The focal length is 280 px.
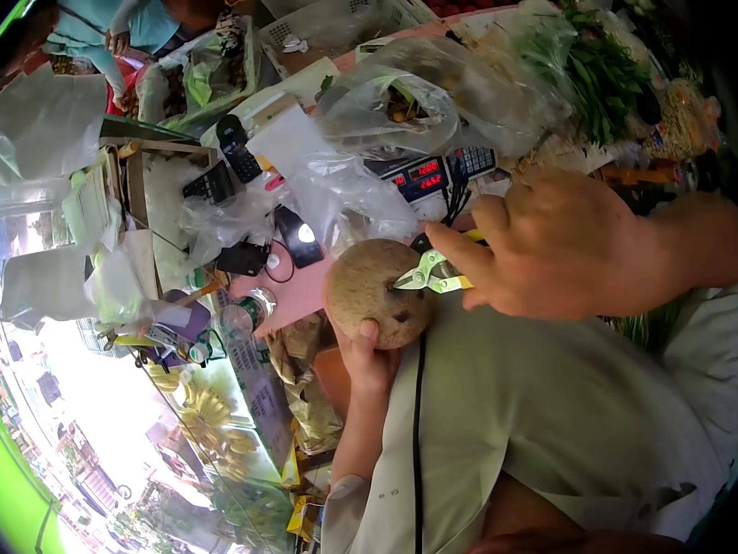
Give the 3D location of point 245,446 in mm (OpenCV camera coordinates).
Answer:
(-622, 876, 1173)

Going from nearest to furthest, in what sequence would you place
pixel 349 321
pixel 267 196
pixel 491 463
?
pixel 491 463, pixel 349 321, pixel 267 196

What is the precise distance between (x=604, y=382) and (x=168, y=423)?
120.44 inches

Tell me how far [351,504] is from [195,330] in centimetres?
50.4

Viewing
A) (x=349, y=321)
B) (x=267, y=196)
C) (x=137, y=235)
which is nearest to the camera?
(x=349, y=321)

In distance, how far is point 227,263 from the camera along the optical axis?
61.1cm

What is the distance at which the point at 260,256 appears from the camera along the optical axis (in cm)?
67.3

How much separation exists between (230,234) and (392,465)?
495 millimetres

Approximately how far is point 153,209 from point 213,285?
0.264 m

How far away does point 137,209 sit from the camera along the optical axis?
38.7 centimetres

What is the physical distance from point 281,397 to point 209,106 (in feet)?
5.119

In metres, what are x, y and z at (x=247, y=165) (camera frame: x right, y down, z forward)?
(-0.308, -0.289, 0.640)

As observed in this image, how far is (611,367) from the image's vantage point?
6.76 inches

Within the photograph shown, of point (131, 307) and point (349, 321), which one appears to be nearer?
point (349, 321)

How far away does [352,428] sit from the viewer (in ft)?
1.180

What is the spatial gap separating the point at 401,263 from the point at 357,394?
180 mm

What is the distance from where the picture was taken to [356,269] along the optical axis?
0.968 feet

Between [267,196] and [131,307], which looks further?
[267,196]

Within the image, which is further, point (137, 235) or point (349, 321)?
point (137, 235)

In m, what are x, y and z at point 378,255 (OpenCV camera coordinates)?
(0.010, -0.022, 0.296)

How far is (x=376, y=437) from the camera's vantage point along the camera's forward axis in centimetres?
34.3

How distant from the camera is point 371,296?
0.922 feet

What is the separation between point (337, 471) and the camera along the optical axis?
1.238ft
